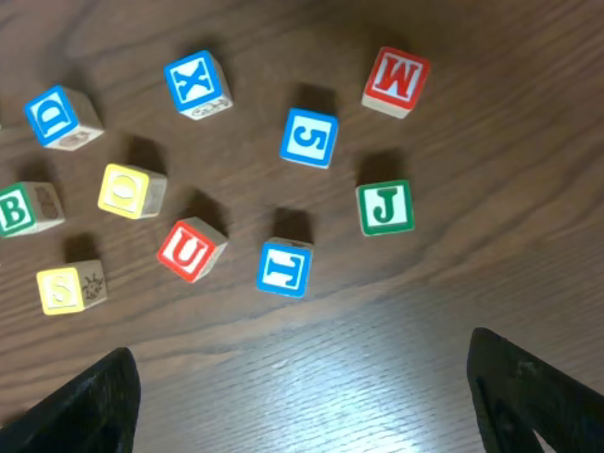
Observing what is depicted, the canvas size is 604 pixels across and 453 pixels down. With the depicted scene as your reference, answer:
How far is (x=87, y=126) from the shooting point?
0.265 metres

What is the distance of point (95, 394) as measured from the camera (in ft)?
0.246

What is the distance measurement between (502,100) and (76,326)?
339 mm

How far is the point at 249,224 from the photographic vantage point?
0.283m

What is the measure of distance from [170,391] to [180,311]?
62mm

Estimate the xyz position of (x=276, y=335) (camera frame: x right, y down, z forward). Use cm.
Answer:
(-1.8, 7.7, 28.8)

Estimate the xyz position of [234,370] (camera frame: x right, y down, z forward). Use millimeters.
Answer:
(-49, 104, 293)

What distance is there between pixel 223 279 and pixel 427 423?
17.3 centimetres

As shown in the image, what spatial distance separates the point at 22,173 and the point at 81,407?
290 millimetres

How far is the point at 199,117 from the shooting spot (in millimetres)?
274

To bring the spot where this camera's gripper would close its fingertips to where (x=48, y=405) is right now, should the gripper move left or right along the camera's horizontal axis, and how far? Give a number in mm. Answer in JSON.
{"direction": "left", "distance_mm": 40}

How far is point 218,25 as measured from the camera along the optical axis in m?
0.273

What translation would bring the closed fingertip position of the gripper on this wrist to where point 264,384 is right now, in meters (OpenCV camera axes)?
(-0.024, 0.079, 0.197)

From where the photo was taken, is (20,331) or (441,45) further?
(20,331)

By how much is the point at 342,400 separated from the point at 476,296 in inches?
4.59

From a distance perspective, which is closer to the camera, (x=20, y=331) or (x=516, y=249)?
(x=516, y=249)

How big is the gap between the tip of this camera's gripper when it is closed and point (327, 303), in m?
0.190

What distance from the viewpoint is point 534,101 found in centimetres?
26.0

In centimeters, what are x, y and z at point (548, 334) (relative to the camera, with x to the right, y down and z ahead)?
(16.2, 7.1, 27.2)

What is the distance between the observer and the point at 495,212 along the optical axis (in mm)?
268

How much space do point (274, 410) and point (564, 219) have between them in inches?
9.22

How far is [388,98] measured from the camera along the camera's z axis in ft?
0.779

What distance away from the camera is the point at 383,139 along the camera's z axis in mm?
270

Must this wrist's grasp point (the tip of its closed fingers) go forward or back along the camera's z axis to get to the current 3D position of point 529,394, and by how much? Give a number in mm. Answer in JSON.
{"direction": "back", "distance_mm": 23}
